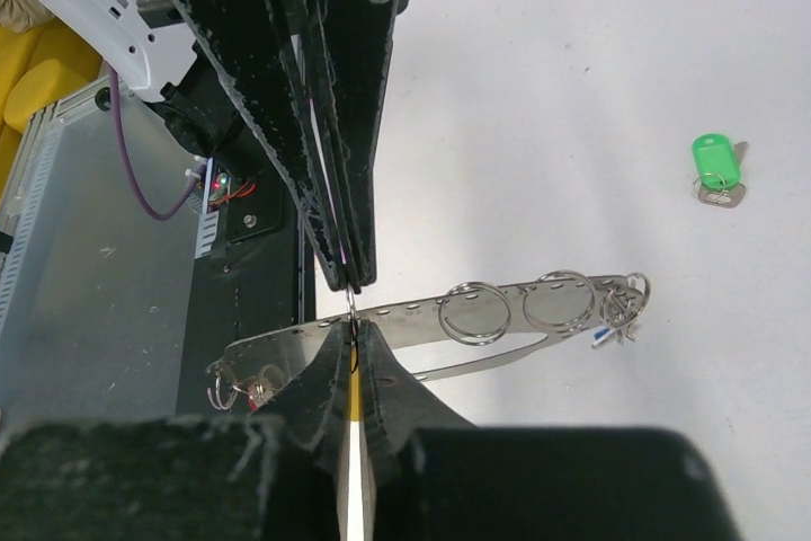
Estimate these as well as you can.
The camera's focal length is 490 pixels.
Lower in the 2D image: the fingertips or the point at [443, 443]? The point at [443, 443].
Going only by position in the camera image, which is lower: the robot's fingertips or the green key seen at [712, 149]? The robot's fingertips.
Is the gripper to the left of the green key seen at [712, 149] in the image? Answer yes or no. Yes.
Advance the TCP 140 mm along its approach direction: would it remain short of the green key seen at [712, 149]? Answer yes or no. Yes.
